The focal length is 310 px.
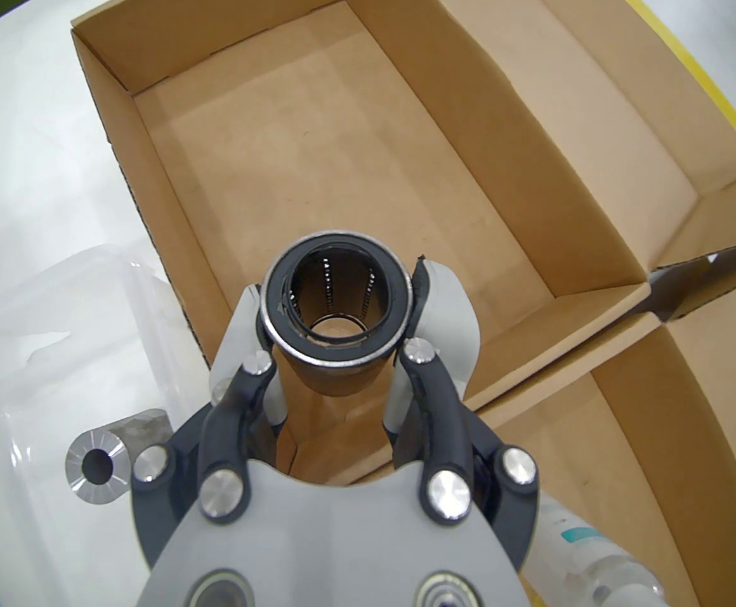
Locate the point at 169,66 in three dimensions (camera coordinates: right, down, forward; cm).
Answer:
(-15.9, -19.0, 21.3)

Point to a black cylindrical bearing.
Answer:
(335,323)

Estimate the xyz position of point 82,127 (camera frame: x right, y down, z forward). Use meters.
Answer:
(-0.238, -0.146, 0.217)

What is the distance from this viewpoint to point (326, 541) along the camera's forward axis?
5.3 centimetres

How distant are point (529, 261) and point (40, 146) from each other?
1.313 ft

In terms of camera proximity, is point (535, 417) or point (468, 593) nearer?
point (468, 593)

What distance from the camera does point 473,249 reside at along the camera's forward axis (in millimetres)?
215

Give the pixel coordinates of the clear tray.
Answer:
(49,342)

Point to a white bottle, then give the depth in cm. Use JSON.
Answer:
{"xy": [586, 551], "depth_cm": 12.2}

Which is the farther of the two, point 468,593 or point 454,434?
point 454,434

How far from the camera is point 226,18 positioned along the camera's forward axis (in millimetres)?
205

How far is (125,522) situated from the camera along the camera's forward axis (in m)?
0.184

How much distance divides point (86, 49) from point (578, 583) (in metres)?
0.392

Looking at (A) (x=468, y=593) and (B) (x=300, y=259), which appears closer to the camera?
(A) (x=468, y=593)

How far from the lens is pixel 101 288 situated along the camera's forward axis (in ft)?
0.426

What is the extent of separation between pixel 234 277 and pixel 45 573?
0.782 feet

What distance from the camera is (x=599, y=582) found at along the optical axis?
0.109m

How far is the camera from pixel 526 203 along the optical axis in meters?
0.193

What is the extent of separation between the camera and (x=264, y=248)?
0.209 m

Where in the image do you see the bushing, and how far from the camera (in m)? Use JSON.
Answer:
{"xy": [97, 467], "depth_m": 0.144}

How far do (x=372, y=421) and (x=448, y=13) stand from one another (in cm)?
24.6
